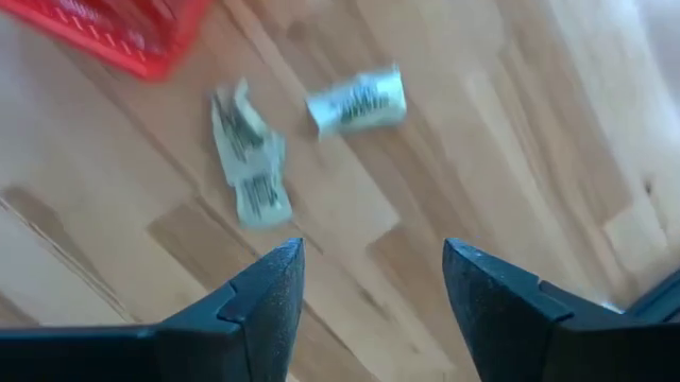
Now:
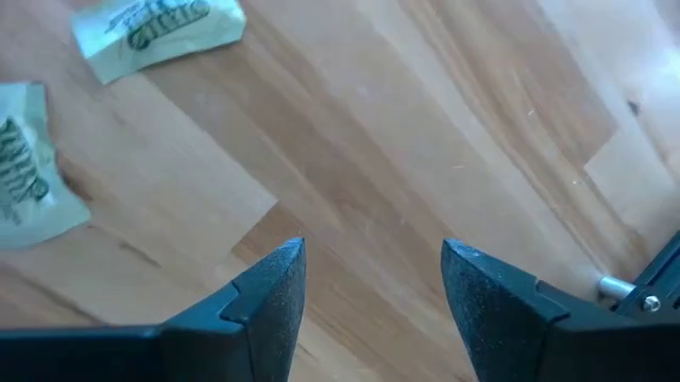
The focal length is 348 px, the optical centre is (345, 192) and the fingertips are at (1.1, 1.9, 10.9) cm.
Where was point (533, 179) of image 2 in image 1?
[566, 229]
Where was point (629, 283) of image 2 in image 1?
[621, 310]
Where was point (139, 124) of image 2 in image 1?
[333, 167]
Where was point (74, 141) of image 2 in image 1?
[295, 173]
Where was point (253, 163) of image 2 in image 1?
[391, 196]
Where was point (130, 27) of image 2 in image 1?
[344, 109]
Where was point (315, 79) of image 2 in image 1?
[439, 147]
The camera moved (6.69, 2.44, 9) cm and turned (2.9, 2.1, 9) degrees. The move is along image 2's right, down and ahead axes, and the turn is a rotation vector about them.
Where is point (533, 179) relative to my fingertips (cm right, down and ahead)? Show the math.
Same point in image 1: (566, 229)
Lens distortion: small
With the camera's turn undone = (566, 229) rotated by (-2.9, -2.1, -9) degrees = (554, 212)
Disparity in y = 212 - 179 = 33 px
Pixels from centre = 212 - 192 = 20 px
Depth = (focal length * move down - pixels from centre * move ahead) / disparity = (348 * 2.44 - 20 * 9) / 33 = (849.12 - 180) / 33 = 669.12 / 33 = 20.3 cm
Right of the camera = (x - centre x) * depth / focal length = (533 - 345) * 20.3 / 348 = 11.0 cm
Down from the camera = (y - centre y) * depth / focal length = (179 - 192) * 20.3 / 348 = -0.8 cm
Offset = (right, down, depth) - fingertips = (11.0, -0.8, 20.3) - (1.1, 1.9, 10.9) = (9.9, -2.7, 9.4) cm
Between the fingers? no
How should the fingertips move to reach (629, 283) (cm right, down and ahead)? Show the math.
Same point in image 1: (621, 310)
Lens distortion: small
With the camera's turn undone = (621, 310) rotated by (-2.9, -2.1, -9) degrees = (621, 283)
Disparity in x = 621 - 629 = -8 px, too small to triangulate
Depth ~ 21.0 cm
Right of the camera ~ 17.4 cm
Down from the camera ~ 5.6 cm
Offset = (right, down, depth) - fingertips = (17.4, 5.6, 21.0) - (1.1, 1.9, 10.9) = (16.3, 3.7, 10.1) cm
Between the fingers? no
